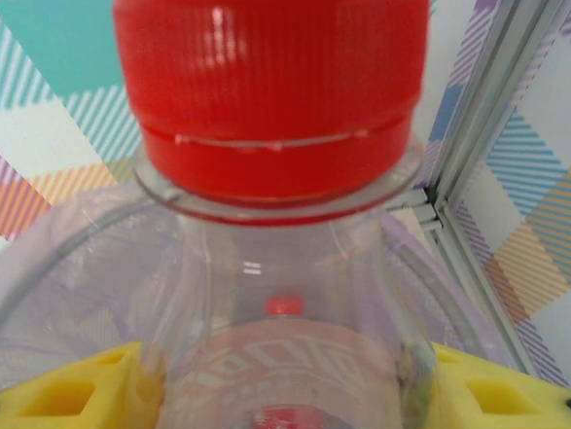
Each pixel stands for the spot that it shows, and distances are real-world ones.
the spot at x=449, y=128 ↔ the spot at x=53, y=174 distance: 47.2 centimeters
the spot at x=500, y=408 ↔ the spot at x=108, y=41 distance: 34.5 centimeters
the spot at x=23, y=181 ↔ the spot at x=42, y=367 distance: 28.1 centimeters
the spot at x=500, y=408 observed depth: 7.2 centimeters
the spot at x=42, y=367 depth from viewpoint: 20.2 centimeters
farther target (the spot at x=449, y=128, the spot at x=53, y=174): the spot at x=449, y=128
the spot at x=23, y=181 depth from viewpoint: 40.5 centimeters
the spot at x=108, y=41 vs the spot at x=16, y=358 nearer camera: the spot at x=16, y=358
